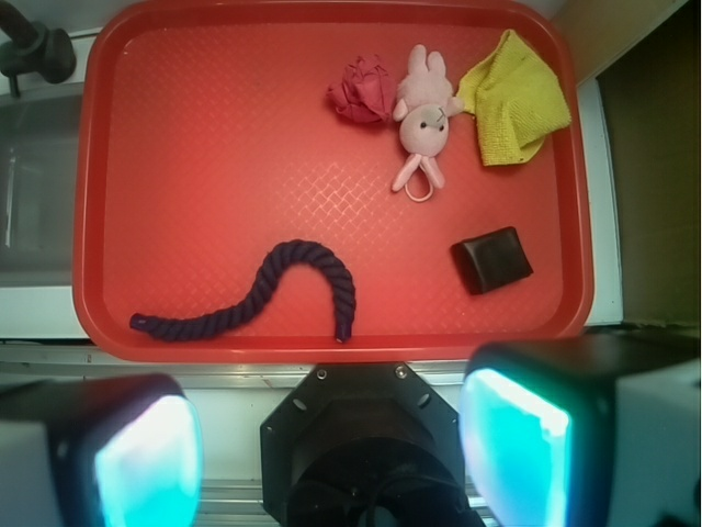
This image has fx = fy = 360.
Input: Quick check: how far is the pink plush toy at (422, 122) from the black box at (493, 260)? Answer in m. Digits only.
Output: 0.116
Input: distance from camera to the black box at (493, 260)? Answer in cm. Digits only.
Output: 27.0
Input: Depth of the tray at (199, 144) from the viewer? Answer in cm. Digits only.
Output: 29.3
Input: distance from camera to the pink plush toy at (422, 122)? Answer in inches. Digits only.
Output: 10.5
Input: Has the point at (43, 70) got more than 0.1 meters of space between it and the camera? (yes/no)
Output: Yes
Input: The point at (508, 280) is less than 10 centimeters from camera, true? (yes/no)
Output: No
